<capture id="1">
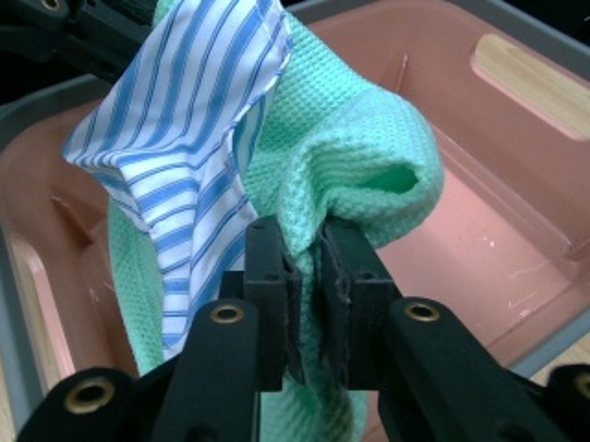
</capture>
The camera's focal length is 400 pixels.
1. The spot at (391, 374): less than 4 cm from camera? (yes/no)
No.
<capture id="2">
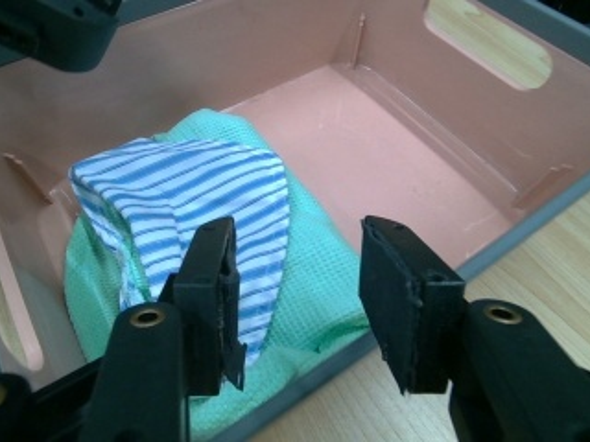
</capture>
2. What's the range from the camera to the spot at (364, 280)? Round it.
10 cm.
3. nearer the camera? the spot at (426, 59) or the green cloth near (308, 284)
The green cloth near (308, 284).
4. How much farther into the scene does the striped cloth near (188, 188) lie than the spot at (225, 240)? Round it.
11 cm.
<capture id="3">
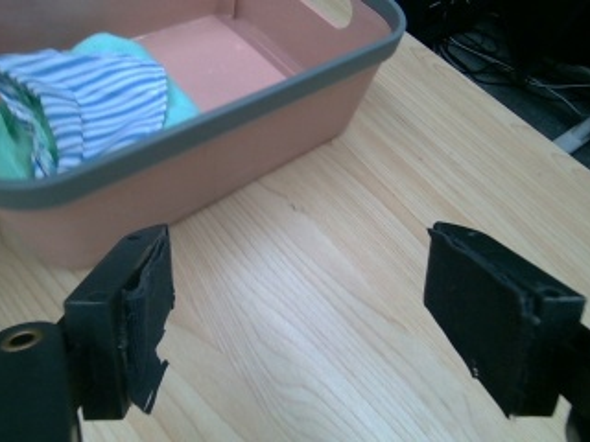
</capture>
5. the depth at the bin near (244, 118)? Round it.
20 cm.
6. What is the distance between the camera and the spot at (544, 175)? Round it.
35 cm.
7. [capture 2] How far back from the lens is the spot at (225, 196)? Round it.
20 cm.
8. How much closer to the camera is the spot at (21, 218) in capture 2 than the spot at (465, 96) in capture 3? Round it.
19 cm.
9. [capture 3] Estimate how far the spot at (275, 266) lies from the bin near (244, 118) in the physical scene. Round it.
9 cm.
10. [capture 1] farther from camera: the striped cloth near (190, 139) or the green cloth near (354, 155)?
The striped cloth.
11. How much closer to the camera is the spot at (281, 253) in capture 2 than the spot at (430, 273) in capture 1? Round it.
4 cm.
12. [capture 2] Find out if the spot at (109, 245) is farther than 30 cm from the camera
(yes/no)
No.
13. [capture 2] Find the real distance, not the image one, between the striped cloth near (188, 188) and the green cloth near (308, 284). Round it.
8 cm.
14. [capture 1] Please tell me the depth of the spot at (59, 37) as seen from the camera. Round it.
11 cm.
